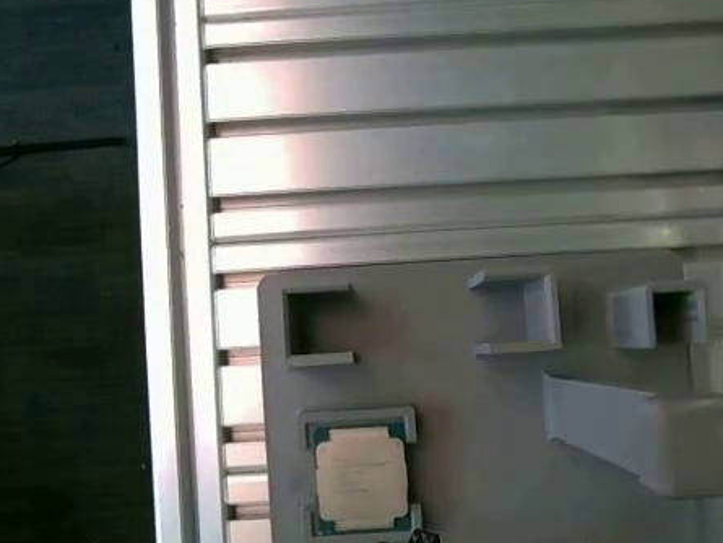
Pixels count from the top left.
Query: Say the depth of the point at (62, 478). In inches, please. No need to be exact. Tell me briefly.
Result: Approximately 44 inches.
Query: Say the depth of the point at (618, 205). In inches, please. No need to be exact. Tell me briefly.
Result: Approximately 13 inches.
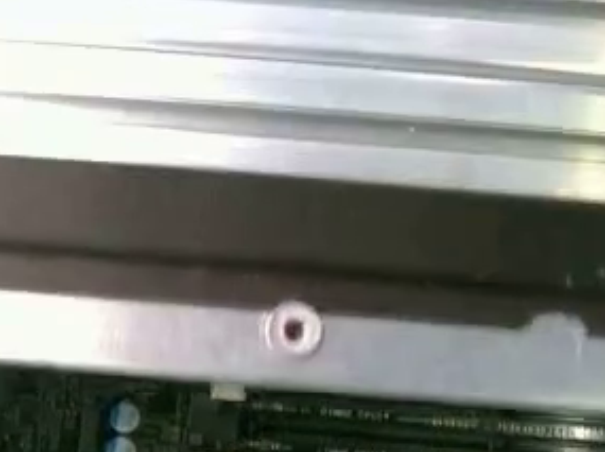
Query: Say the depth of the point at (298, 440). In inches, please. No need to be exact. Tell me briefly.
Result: Approximately 9 inches.
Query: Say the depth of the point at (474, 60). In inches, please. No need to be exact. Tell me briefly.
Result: Approximately 10 inches.
